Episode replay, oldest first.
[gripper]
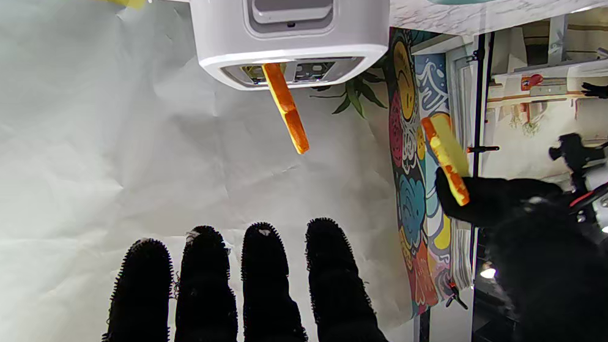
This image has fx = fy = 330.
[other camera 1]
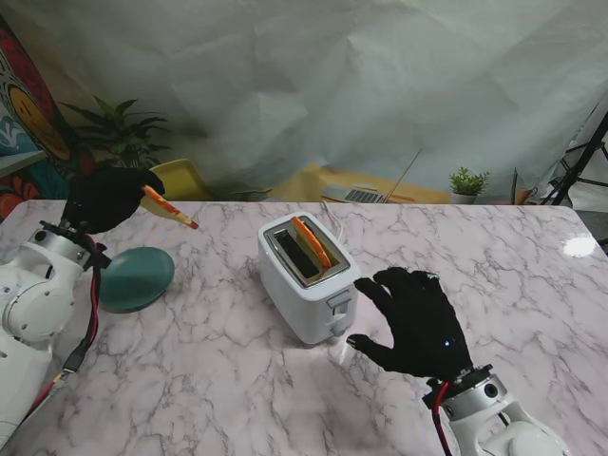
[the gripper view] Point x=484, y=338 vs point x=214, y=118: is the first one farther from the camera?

Yep

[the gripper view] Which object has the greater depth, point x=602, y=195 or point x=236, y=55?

Point x=602, y=195

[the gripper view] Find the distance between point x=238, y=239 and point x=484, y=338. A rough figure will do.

Roughly 3.13 meters

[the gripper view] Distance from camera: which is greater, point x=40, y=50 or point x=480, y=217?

Point x=40, y=50

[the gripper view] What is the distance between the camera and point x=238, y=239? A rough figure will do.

Roughly 0.88 meters

